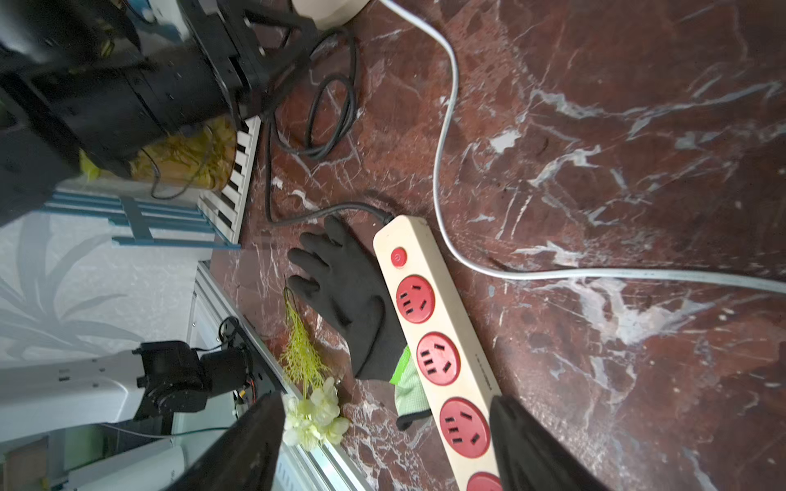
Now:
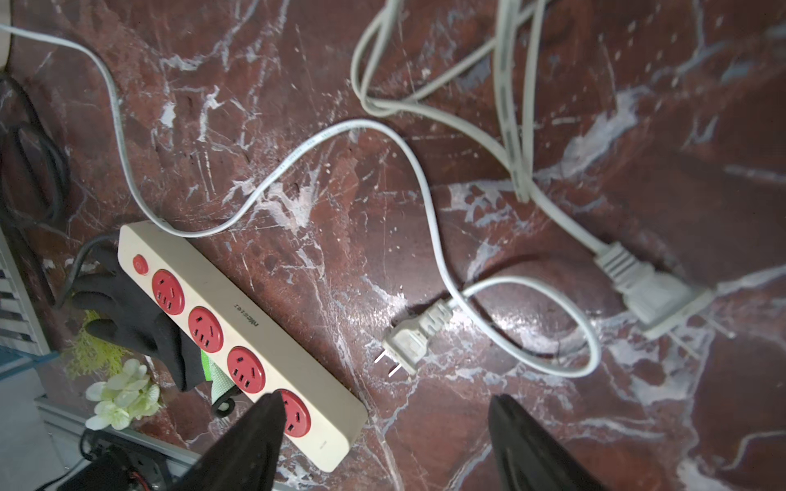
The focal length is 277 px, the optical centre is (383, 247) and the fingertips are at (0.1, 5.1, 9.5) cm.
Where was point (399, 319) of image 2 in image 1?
out of view
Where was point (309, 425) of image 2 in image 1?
out of view
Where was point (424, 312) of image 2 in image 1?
out of view
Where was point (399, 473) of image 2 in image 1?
out of view
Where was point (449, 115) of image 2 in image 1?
out of view
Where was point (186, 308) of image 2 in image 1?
[427, 325]
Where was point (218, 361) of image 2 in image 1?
[431, 393]
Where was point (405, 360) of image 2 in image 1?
out of view
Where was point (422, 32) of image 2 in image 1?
out of view
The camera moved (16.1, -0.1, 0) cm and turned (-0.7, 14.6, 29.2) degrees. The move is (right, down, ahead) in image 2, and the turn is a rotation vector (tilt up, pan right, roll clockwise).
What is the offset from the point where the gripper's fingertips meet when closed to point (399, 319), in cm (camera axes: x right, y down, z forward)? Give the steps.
Match in image 1: out of view, so can't triangulate
Estimated depth ~ 18.4 cm
Right of the camera ~ 1.1 cm
Down from the camera ~ 4.5 cm
From the fingertips = (right, down, depth) - fingertips = (1.1, 4.5, 18.4) - (0.1, 5.1, 9.5) = (1.0, -0.6, 8.9) cm
Is that point where the fingertips would close? no
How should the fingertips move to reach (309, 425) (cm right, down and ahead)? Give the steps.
Match in image 1: out of view, so can't triangulate
Estimated depth ~ 19.6 cm
Right of the camera ~ -5.3 cm
Down from the camera ~ 11.8 cm
From the fingertips = (right, down, depth) - fingertips = (-5.3, 11.8, 19.6) - (0.1, 5.1, 9.5) = (-5.4, 6.7, 10.1) cm
Is that point where the fingertips would close? no
